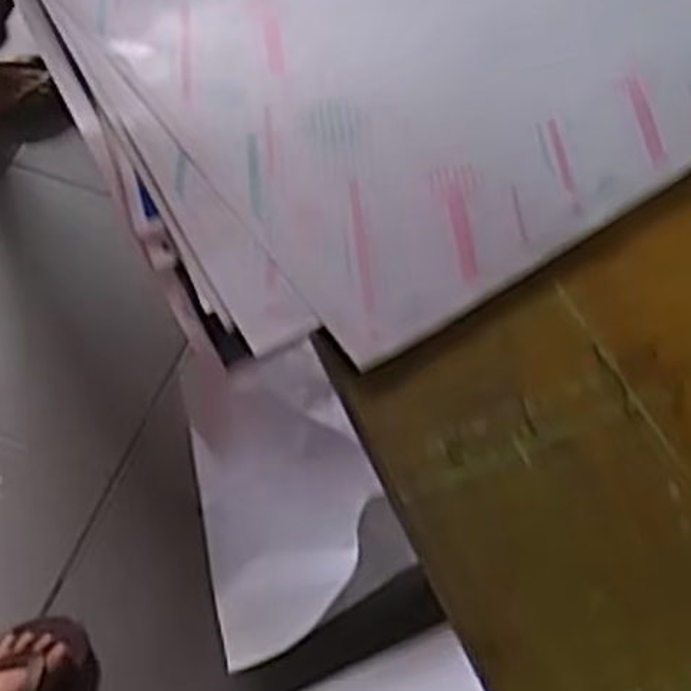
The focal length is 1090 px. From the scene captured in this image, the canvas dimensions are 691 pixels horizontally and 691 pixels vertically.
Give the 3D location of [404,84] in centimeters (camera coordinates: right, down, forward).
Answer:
(2.7, -12.1, 49.6)

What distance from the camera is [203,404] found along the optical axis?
4.670ft

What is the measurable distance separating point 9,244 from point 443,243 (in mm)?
1284

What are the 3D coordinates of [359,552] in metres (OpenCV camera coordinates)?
(0.014, 0.229, 1.293)

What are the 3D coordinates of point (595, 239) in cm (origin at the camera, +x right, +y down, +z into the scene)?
(10.5, -4.6, 46.7)

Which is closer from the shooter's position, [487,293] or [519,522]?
[519,522]

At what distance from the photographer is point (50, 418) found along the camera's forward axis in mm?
1469

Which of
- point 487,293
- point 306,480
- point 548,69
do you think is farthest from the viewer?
point 306,480

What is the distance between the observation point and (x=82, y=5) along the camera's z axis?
21.19 inches

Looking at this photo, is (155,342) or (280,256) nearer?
(280,256)

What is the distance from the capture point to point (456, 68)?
50.0 cm

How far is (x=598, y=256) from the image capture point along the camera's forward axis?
1.513ft

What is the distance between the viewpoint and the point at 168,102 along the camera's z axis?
1.649ft

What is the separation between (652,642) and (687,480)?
6.2cm

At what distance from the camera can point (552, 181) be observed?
47.7 cm

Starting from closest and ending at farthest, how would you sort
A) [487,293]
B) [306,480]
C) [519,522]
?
[519,522] < [487,293] < [306,480]

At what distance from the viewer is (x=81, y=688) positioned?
4.132 ft

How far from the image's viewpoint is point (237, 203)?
1.548 feet

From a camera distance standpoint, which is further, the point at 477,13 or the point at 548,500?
the point at 477,13

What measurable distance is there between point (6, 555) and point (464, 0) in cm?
109.8

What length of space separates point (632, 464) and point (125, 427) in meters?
1.100

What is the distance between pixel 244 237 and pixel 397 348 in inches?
3.21

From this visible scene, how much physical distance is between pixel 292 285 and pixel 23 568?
1.063 meters
